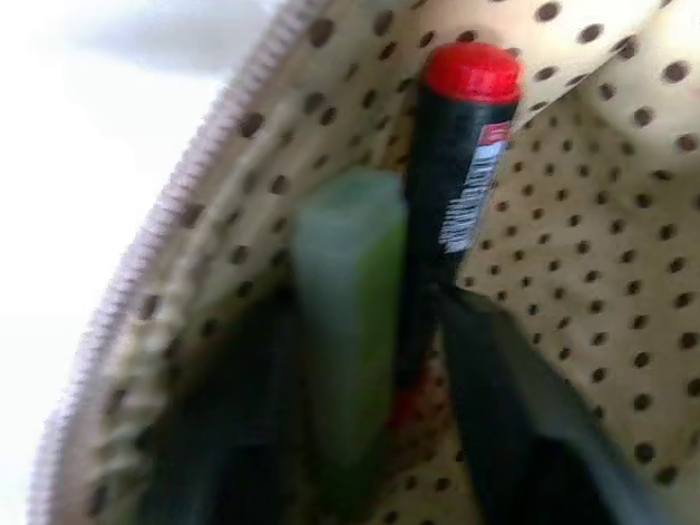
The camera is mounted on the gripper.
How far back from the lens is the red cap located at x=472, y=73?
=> The depth is 7.5 cm.
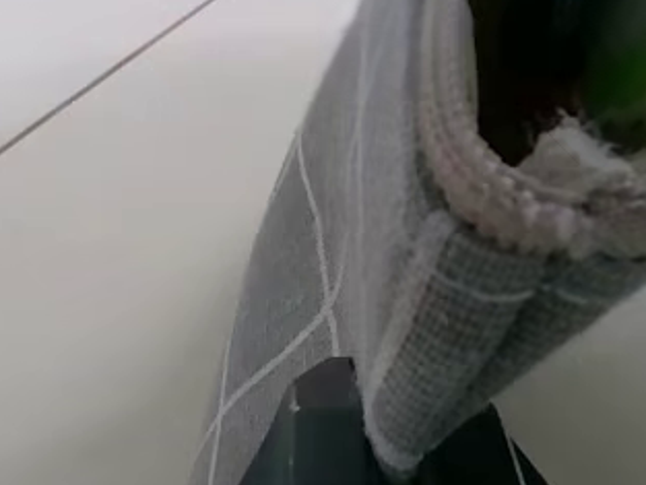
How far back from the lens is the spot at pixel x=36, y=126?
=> The depth is 30.3 cm.
